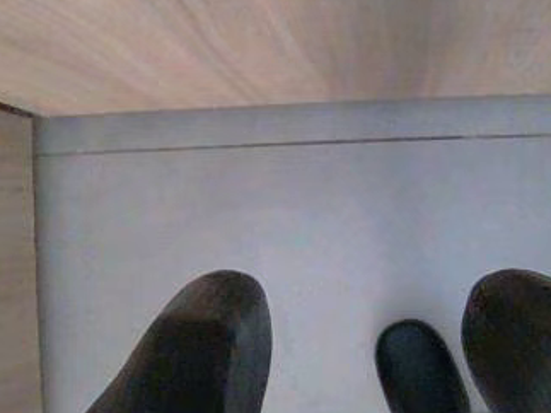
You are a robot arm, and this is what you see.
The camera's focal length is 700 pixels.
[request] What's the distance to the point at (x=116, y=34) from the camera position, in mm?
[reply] 411
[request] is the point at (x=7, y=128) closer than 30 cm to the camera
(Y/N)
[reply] N.
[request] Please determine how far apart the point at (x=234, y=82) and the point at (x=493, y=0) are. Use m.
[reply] 0.244
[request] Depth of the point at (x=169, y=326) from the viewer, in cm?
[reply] 7.7
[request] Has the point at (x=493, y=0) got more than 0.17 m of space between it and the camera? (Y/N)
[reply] Y.
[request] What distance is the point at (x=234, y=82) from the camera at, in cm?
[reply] 54.9
